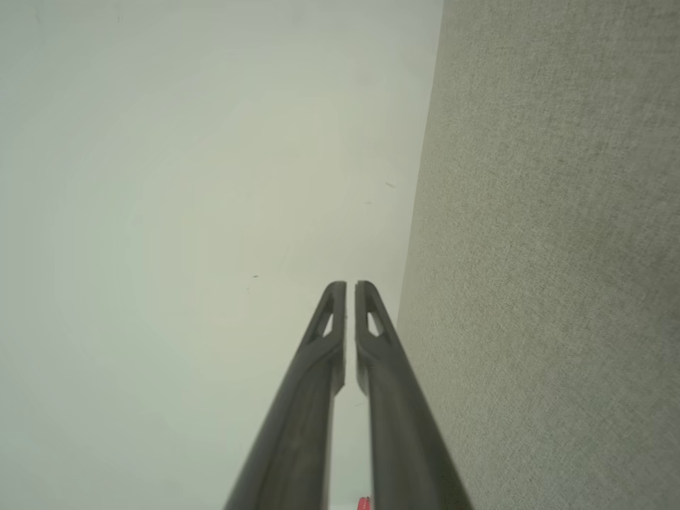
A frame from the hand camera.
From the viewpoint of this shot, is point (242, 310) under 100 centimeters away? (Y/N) Y
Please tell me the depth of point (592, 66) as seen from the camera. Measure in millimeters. Around 135 millimeters.
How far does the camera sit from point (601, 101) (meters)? It's roughly 0.131 meters from the lens.
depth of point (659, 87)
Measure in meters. It's about 0.107 meters away.
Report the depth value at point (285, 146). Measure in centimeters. Close to 55.1 centimeters.
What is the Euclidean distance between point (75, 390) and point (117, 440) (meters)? Just about 0.186 meters.
